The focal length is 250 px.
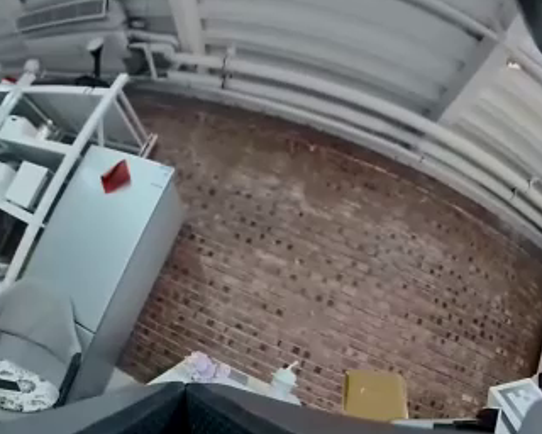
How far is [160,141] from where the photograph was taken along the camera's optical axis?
75.91 inches

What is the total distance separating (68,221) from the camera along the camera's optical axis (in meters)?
0.985

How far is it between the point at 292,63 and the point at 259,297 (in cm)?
182.9

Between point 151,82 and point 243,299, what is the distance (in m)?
2.036

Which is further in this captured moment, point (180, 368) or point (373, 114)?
point (373, 114)

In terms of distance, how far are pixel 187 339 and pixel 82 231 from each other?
3.064 feet

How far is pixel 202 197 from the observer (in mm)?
1791

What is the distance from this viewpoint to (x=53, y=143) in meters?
1.084

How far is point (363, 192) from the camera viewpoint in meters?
1.979

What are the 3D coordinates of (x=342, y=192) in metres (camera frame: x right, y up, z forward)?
(0.522, 0.180, 1.954)

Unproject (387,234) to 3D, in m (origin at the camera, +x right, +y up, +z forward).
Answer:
(0.831, -0.110, 1.887)

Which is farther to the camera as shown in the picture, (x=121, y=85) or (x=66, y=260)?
(x=121, y=85)

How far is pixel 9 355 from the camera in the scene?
686 mm

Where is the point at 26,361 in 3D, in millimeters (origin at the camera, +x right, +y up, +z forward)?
(-1096, -670, 699)

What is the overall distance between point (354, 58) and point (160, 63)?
1504 mm

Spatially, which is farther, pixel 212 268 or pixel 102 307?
pixel 212 268

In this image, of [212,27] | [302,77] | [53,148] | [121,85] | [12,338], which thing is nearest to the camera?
[12,338]

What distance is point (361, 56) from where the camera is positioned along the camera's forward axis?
1.845 meters

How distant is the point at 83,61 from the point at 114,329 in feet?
8.134

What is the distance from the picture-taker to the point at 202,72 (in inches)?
76.02

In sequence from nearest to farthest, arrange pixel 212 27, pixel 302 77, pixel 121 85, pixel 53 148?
pixel 53 148
pixel 121 85
pixel 302 77
pixel 212 27

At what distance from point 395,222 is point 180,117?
185.4 centimetres

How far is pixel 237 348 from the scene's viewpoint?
146.1 cm
